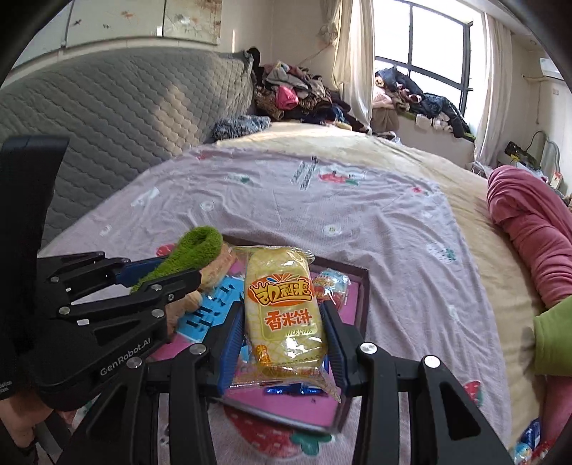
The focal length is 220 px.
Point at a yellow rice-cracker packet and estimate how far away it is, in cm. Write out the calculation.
Position in the image: (285, 330)
Opposite edges: (245, 327), (321, 321)
Span in pixels = sqrt((321 - 245)^2 + (327 - 321)^2) = 76 px
Actual span: about 3.7 cm
Depth = focal length * actual span / span in pixels = 220 * 3.7 / 76 = 10.7 cm
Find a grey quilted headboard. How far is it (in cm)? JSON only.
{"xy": [129, 108], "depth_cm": 53.9}
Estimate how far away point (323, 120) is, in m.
1.472
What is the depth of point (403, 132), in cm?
198.7
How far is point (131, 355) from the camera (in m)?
0.074
